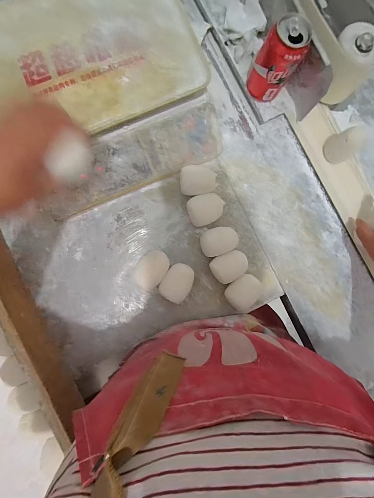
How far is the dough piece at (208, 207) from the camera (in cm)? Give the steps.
Edges: (186, 208), (223, 208)
Actual size ≈ 6.7 cm
Apparent size = 223 - 186 = 37 px
Focal length ≈ 240 px
Distance from the camera = focal length * actual size / apparent size = 240 * 6.7 / 37 = 43.5 cm
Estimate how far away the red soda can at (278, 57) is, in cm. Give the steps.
Edges: (302, 17), (255, 100)
Actual size ≈ 16.2 cm
Apparent size = sqrt((302 - 255)^2 + (100 - 17)^2) = 95 px
Distance from the camera = focal length * actual size / apparent size = 240 * 16.2 / 95 = 40.9 cm
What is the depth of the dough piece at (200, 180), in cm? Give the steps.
Edges: (179, 180), (216, 180)
Actual size ≈ 6.6 cm
Apparent size = 216 - 179 = 37 px
Distance from the camera = focal length * actual size / apparent size = 240 * 6.6 / 37 = 42.8 cm
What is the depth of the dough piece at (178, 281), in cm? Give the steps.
Edges: (189, 266), (167, 299)
Actual size ≈ 7.1 cm
Apparent size = sqrt((189 - 167)^2 + (299 - 266)^2) = 40 px
Distance from the camera = focal length * actual size / apparent size = 240 * 7.1 / 40 = 42.6 cm
